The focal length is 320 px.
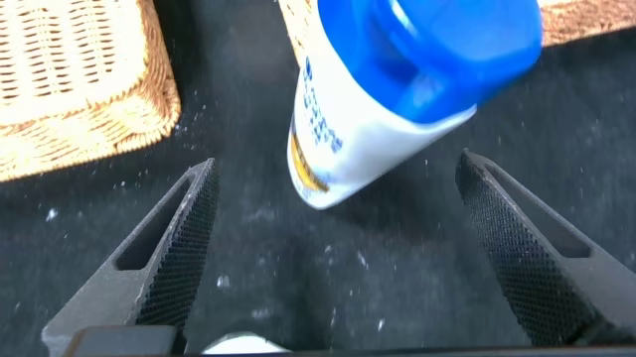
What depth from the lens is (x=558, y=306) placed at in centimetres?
7.2

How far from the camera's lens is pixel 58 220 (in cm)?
18.8

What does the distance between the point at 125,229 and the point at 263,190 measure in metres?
0.086

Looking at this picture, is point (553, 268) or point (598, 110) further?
point (598, 110)

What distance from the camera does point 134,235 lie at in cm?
8.2

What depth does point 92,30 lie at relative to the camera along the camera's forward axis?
0.212 m

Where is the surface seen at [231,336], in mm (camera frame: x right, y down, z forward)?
(-47, 94, 188)

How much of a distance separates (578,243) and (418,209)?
143 millimetres

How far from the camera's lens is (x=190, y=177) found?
0.106 m

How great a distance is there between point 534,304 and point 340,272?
13.3 centimetres

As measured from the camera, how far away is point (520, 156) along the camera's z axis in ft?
0.789

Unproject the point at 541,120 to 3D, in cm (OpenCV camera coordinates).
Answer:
(18.0, -4.4, 24.9)

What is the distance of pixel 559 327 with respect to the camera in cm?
7.2

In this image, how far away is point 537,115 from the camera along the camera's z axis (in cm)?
25.0

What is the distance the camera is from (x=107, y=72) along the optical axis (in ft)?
0.680

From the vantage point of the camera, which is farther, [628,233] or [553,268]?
[628,233]

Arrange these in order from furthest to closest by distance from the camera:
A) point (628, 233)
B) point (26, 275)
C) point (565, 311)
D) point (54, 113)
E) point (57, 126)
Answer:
point (628, 233) > point (26, 275) > point (57, 126) > point (54, 113) > point (565, 311)

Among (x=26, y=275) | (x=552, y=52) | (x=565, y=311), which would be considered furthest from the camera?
(x=552, y=52)

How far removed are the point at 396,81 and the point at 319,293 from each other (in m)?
0.162

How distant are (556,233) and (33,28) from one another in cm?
29.6

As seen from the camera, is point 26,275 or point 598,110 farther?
point 598,110

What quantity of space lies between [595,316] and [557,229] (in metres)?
0.025

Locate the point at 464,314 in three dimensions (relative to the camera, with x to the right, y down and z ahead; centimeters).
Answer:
(10.0, 9.0, 20.9)
